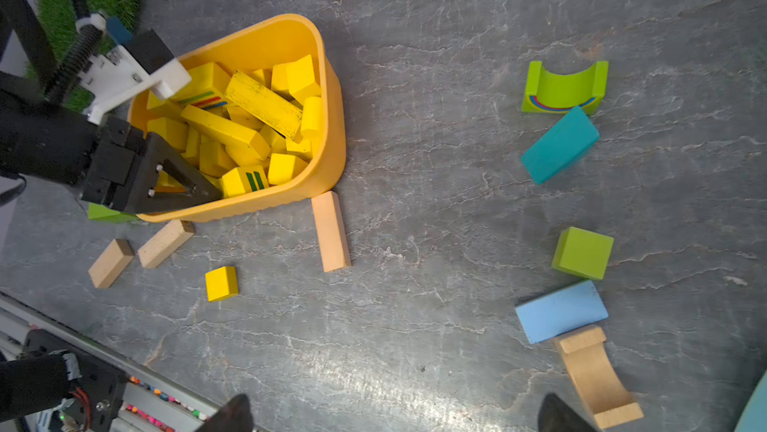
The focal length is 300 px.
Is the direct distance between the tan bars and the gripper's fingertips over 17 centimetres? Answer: Yes
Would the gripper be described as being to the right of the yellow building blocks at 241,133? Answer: Yes
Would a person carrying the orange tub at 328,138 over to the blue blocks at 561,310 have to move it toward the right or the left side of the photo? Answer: Right
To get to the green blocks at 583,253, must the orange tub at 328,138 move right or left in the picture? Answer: Right
